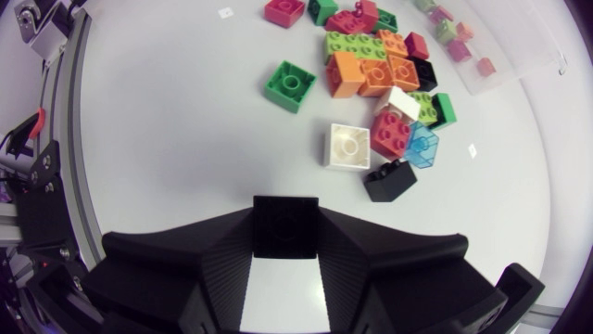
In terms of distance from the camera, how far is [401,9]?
0.763ft

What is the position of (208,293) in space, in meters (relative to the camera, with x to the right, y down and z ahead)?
(-0.019, 0.033, 0.041)

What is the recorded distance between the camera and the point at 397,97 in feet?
0.51

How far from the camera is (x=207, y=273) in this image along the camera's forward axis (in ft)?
0.14

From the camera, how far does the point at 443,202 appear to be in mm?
175

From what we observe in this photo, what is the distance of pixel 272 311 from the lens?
0.14 meters

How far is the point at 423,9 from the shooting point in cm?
20.6

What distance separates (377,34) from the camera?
0.636 ft

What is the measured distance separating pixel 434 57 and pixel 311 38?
0.587ft

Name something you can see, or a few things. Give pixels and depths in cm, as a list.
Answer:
- loose green brick (289,85): 17.0 cm
- black brick (284,223): 9.3 cm

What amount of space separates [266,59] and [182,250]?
18.7 centimetres

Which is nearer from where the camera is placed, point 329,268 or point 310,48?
point 329,268

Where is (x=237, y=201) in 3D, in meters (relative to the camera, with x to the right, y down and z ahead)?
(-0.039, 0.036, 0.159)

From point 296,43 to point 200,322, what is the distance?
22.5 cm

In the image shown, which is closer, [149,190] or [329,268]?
[329,268]

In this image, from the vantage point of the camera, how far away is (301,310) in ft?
0.47

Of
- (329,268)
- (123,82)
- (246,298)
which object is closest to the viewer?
(329,268)

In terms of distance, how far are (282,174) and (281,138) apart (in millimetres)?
30
